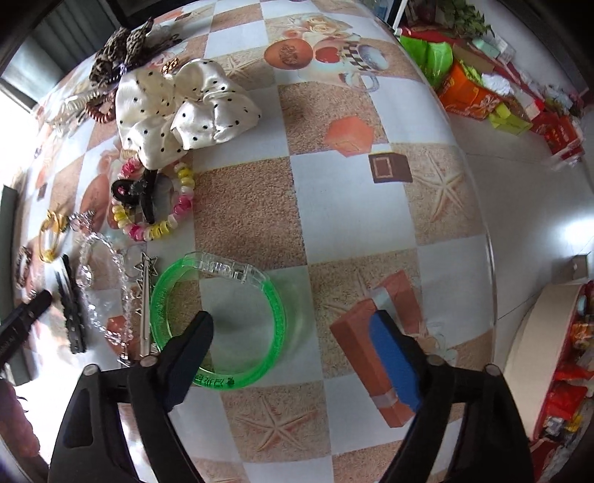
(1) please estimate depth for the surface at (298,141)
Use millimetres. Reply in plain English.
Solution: Depth: 121 mm.
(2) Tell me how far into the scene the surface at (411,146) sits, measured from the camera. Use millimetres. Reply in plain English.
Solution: 114 mm or so.
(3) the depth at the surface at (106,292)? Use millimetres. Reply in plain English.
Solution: I'd say 118 mm.
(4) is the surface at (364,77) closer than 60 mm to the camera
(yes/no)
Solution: No
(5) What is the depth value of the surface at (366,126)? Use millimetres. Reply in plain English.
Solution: It's roughly 118 mm from the lens.
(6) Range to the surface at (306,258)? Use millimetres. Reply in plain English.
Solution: About 113 mm from the camera.
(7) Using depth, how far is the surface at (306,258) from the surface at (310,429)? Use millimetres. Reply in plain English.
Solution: Around 97 mm.
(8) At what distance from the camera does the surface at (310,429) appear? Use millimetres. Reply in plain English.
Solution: 100 mm, roughly.
